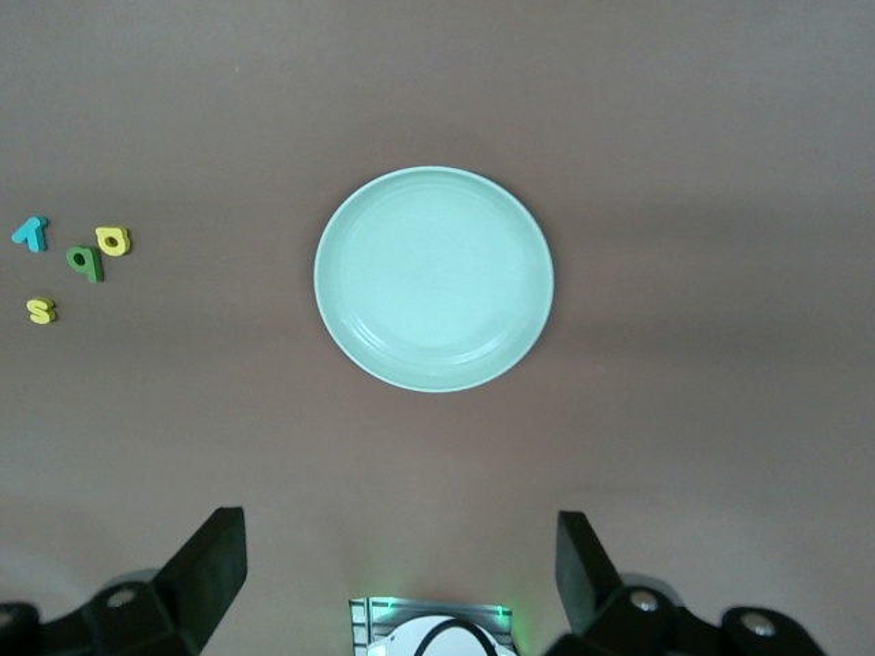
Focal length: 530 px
- Can I get the width of the blue plate?
[a] 56cm [b] 33cm [c] 20cm [d] 95cm
- [c]
